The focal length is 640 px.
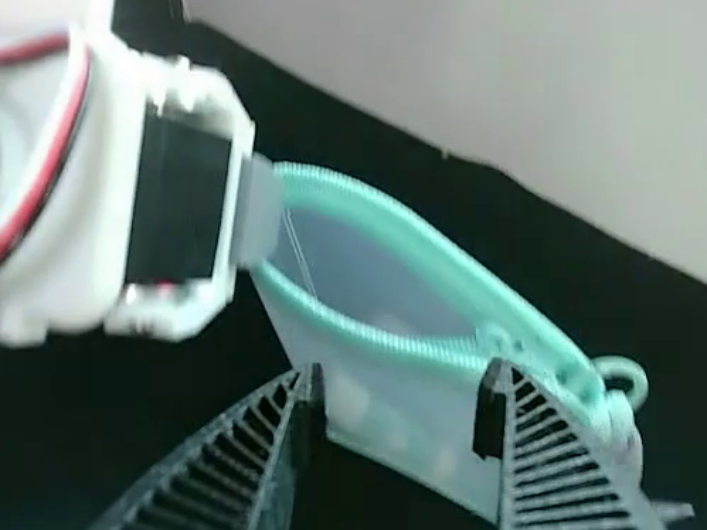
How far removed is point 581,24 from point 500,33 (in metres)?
0.064

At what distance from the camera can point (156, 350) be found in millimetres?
421

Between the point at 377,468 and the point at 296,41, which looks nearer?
the point at 377,468

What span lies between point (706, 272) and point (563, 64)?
18.0cm

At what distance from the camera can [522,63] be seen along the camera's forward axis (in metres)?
0.453

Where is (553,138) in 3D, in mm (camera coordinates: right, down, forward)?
(149, -94, 474)

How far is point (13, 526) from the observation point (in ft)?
1.145

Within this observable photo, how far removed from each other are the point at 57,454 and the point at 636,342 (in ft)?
1.215

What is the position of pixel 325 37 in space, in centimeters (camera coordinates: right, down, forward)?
(-2.5, -20.5, 58.6)

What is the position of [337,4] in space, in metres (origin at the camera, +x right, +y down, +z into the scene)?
(-0.013, -0.220, 0.550)

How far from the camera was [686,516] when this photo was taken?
345 millimetres

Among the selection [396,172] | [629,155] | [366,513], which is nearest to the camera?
[366,513]

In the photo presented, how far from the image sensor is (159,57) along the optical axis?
675mm

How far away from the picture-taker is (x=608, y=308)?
1.454ft

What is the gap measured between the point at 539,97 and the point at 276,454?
412 millimetres

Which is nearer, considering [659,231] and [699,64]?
[699,64]

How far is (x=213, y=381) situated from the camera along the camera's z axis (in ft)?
1.326

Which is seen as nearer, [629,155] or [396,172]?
[629,155]

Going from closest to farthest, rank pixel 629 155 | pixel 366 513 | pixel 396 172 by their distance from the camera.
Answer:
pixel 366 513 → pixel 629 155 → pixel 396 172

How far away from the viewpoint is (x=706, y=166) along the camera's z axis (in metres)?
0.399

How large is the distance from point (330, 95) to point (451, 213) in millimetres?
196

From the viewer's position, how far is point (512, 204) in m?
0.518

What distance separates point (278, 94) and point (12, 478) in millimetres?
407
